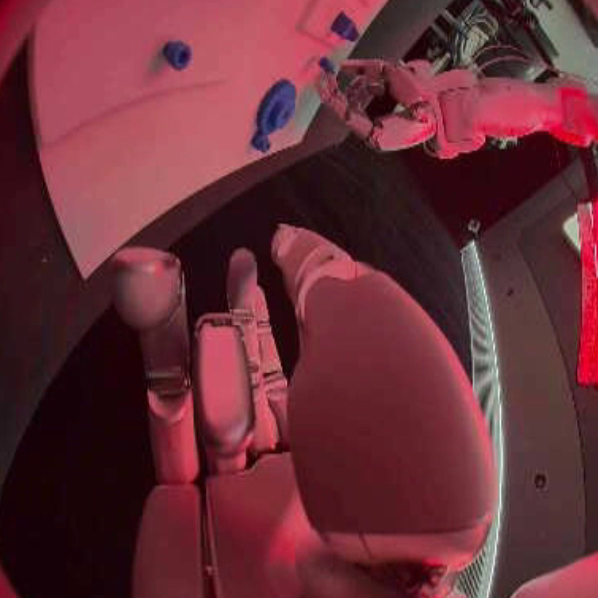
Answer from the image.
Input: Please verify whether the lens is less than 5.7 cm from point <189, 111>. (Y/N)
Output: N
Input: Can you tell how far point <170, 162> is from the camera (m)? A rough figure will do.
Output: 0.16 m
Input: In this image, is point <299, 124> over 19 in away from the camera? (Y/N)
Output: N
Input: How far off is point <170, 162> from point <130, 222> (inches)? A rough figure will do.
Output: 2 in
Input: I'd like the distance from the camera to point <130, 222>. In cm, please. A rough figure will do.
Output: 16 cm
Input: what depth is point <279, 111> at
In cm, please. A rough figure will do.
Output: 23 cm
